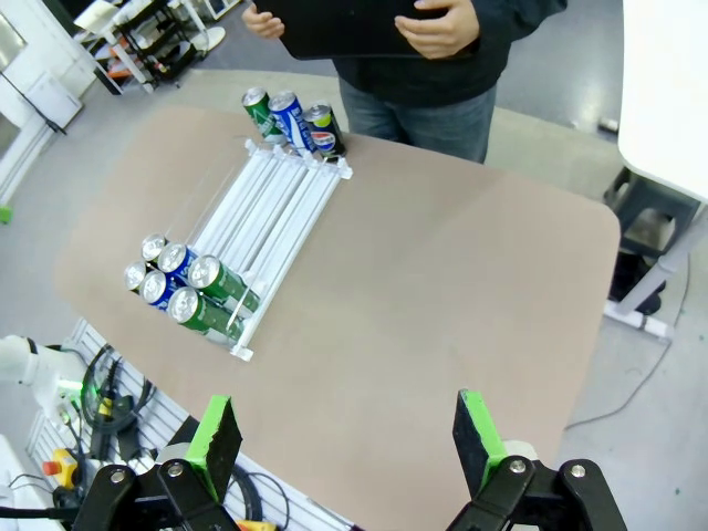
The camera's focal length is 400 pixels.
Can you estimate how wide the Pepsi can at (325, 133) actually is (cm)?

4.8 centimeters

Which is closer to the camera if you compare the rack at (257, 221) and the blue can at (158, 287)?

the blue can

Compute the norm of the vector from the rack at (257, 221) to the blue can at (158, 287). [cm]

23.6 centimeters

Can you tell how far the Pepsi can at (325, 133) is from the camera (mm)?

661 millimeters

